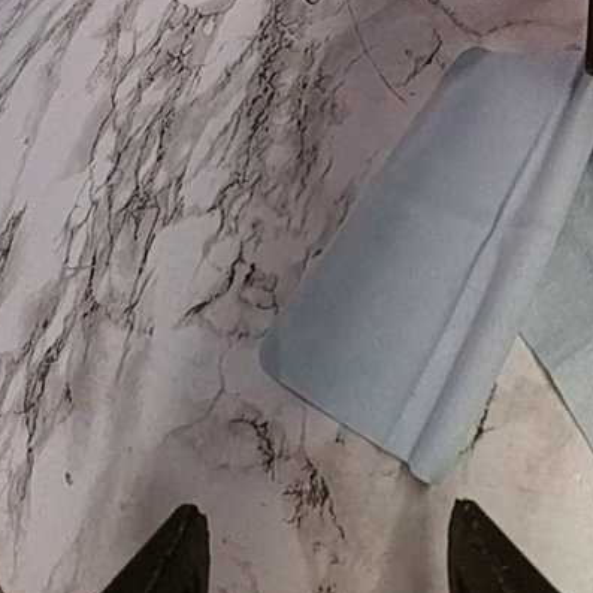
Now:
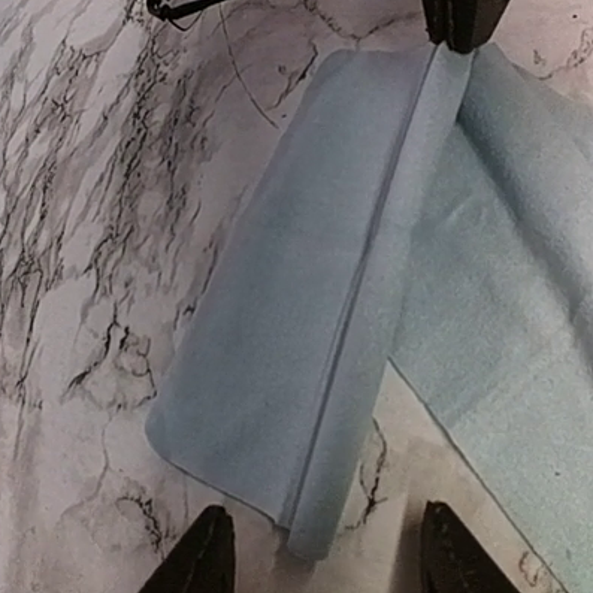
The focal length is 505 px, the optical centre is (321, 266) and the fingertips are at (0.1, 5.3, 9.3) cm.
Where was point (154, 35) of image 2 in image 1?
[277, 4]
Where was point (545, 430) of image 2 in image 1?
out of view
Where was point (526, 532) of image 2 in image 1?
out of view
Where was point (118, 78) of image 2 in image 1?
[240, 39]
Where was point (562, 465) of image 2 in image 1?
out of view
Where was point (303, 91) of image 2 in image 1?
[438, 78]
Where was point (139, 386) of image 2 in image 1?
[264, 317]
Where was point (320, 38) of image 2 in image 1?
[444, 29]
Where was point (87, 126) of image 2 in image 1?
[208, 79]
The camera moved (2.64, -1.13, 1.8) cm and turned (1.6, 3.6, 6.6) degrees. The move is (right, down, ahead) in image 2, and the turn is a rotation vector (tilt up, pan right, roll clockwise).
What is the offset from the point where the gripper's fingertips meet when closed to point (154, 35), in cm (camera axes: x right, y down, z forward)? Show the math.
Same point in image 1: (277, 4)
Lens distortion: too large to triangulate
Estimated depth ≈ 20.6 cm
Right of the camera ≈ -7.6 cm
Down from the camera ≈ -10.5 cm
Offset = (right, down, depth) - fingertips = (-7.6, -10.5, 20.6) - (0.1, 5.3, 9.3) = (-7.7, -15.8, 11.3) cm
Would closing now pinch that exact spot? no
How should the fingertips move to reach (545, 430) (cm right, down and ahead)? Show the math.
Same point in image 1: out of view, so can't triangulate
Estimated depth ≈ 9.5 cm
Right of the camera ≈ 4.7 cm
Down from the camera ≈ 3.5 cm
Offset = (right, down, depth) - fingertips = (4.7, 3.5, 9.5) - (0.1, 5.3, 9.3) = (4.6, -1.8, 0.2) cm
Would closing now pinch that exact spot? maybe
